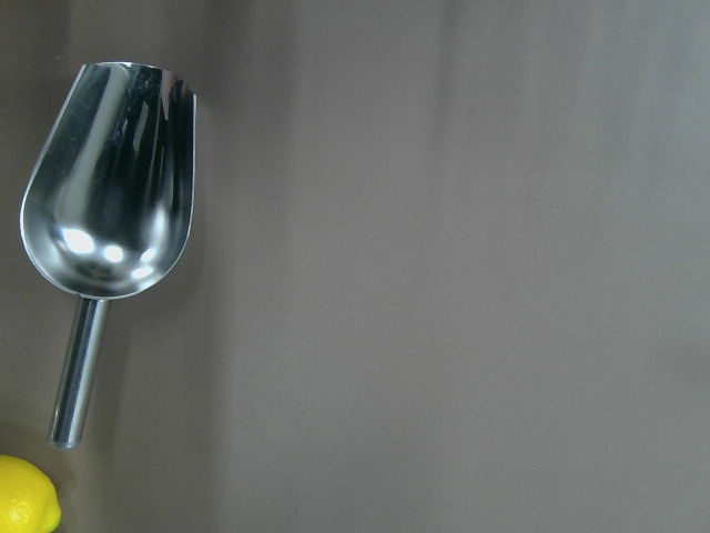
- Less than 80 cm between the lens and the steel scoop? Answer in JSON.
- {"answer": true}
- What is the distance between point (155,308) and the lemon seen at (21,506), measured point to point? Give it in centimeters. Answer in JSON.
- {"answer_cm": 15.1}
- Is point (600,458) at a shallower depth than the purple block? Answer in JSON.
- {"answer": null}
